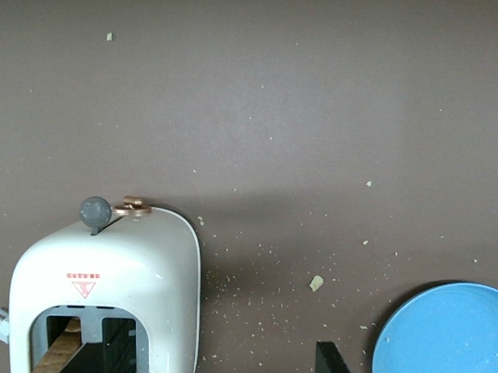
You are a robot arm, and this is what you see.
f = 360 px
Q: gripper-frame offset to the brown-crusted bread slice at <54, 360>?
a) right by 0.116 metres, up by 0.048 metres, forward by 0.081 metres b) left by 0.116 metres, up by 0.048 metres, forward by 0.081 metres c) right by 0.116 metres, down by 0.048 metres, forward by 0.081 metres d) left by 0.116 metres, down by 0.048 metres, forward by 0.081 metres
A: d
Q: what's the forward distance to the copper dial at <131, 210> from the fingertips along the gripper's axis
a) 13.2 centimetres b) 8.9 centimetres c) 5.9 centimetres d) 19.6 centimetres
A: d
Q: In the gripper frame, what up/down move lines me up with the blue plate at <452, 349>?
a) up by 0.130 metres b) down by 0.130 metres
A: b
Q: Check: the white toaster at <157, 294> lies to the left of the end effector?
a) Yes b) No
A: a
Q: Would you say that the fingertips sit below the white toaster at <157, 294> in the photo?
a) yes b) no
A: a
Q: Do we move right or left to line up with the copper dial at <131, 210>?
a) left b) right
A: a
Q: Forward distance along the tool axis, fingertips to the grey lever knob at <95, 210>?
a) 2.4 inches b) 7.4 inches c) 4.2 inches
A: c
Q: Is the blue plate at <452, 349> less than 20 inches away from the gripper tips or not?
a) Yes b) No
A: a
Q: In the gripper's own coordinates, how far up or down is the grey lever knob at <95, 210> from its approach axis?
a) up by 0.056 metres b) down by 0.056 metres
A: a
